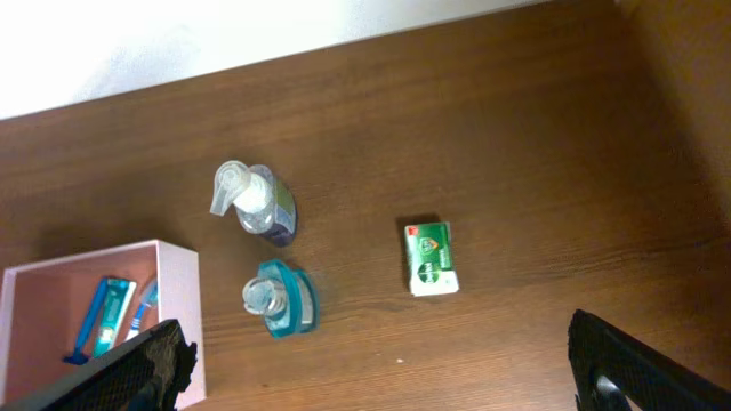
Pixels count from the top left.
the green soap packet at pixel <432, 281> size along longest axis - 8.6 cm
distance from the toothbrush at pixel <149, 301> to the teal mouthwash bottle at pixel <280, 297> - 28.2 cm
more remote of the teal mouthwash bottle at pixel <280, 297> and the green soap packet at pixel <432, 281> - The green soap packet
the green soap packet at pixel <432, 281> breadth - 5.2 cm
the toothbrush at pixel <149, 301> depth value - 50.1 cm
